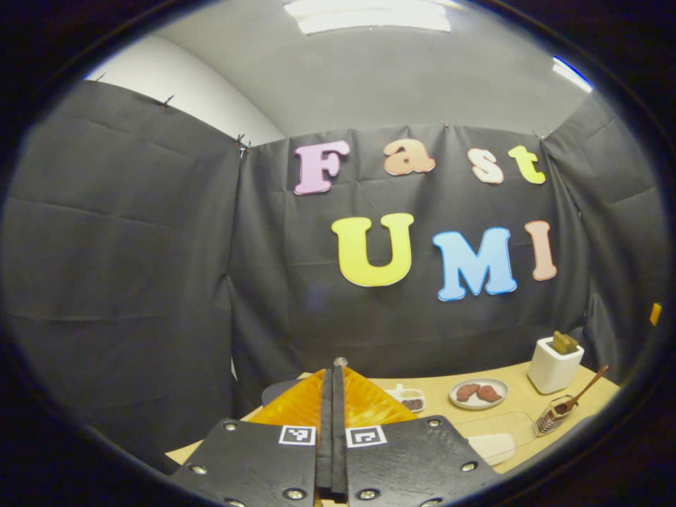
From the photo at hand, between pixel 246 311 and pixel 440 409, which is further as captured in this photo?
pixel 246 311

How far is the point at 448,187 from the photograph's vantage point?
93.4 centimetres

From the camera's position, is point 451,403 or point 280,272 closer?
point 451,403

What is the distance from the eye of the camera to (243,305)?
99.4cm

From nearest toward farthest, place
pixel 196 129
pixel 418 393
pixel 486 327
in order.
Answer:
pixel 418 393
pixel 486 327
pixel 196 129

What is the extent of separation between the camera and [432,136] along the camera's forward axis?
3.334 ft

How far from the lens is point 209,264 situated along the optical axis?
941 mm

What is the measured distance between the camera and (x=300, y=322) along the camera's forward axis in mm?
943

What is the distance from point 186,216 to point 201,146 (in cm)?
47.0

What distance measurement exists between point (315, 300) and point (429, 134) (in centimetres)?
117.5

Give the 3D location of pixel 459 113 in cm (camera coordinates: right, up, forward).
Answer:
(150.4, 194.3, 193.9)

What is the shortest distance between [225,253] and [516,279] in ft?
4.675

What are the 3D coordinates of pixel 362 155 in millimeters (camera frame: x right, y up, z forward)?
(130, 580, 1074)

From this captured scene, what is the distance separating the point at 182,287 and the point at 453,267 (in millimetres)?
1151

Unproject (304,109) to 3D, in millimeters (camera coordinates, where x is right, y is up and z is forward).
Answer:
(-421, 2136, 2348)

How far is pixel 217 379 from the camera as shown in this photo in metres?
0.795

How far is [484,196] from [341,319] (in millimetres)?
930

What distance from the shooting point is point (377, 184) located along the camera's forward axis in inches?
40.01

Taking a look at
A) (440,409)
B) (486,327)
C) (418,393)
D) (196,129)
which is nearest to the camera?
(440,409)

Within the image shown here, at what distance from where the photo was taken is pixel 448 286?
2.792 ft

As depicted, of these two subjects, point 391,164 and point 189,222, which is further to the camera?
point 391,164

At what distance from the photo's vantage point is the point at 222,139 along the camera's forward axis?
1.065 metres

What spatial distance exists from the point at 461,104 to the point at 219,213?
2.806 metres
